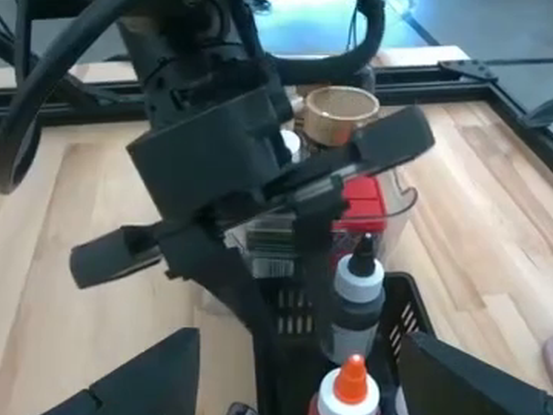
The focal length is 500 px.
Q1. From the wrist camera's point of view, how high or low is the orange-capped bottle at pixel (x=344, y=408) relative to the gripper's aim (centimeters)?
A1. 8.6 down

Q2. left or right for the orange-capped bottle at pixel (x=344, y=408)
A2. right

Q3. How far past the fingertips, in the pointing direction, is the orange-capped bottle at pixel (x=344, y=408) (centimeters)?
A3. 9.4

